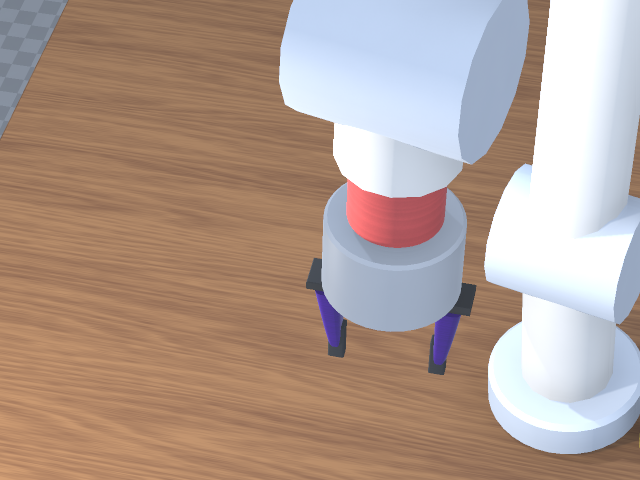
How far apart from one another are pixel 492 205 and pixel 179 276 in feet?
0.88

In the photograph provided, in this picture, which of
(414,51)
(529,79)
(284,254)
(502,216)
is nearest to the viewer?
(414,51)

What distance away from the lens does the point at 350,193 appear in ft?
4.12

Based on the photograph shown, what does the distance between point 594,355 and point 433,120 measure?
61.6cm

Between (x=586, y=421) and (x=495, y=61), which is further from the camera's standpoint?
(x=586, y=421)

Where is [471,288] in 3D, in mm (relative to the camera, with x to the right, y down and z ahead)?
(85, 27, 1315)

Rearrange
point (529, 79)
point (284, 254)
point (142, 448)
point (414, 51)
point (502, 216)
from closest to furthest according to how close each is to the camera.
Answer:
point (414, 51)
point (502, 216)
point (142, 448)
point (284, 254)
point (529, 79)

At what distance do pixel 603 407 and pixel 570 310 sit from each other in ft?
0.36

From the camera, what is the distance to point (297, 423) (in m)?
1.81

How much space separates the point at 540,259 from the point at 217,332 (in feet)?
1.09

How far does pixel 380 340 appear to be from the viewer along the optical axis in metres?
1.87

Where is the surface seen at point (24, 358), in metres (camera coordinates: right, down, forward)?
(-0.235, 0.094, 1.872)

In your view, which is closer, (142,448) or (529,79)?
(142,448)

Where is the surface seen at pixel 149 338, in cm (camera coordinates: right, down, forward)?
(-13.6, 7.9, 188.0)

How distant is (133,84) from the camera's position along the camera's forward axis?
2083 millimetres

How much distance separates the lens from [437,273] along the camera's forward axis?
1.27 metres

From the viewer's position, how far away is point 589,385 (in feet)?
5.78

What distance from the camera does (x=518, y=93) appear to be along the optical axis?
2.05m

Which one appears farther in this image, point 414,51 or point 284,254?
point 284,254

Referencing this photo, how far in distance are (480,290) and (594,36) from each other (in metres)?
0.40

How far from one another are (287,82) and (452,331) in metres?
0.21

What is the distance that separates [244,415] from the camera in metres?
1.82

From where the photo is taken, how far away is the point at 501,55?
1181 millimetres
